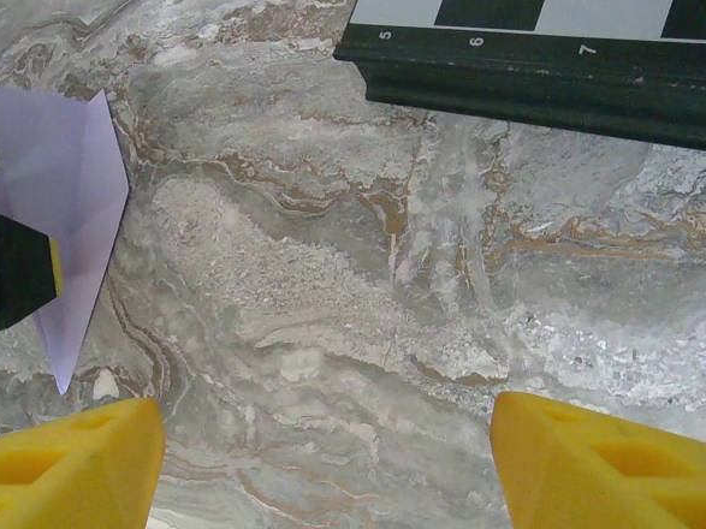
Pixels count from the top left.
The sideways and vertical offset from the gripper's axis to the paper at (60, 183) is 18.6 centimetres left and 3.2 centimetres down.
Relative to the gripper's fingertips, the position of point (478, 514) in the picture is lower.
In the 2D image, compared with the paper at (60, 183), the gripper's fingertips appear lower.
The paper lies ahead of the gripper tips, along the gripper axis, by 24.9 centimetres.
